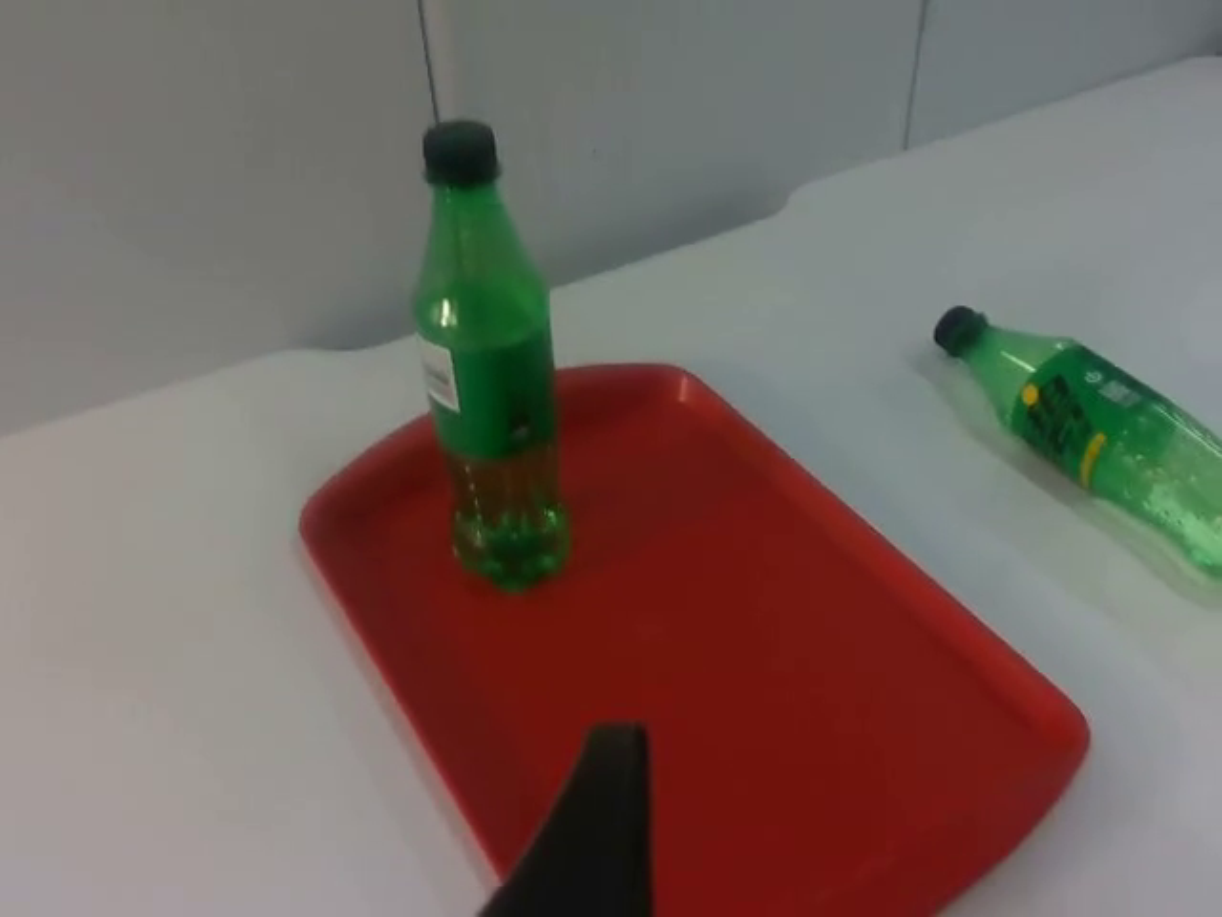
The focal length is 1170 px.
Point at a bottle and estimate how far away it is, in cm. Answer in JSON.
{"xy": [482, 295], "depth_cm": 49.0}
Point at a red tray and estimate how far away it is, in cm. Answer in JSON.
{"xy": [860, 749], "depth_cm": 52.7}
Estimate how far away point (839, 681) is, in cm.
55.7
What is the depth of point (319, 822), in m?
0.508
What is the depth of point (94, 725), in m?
0.551
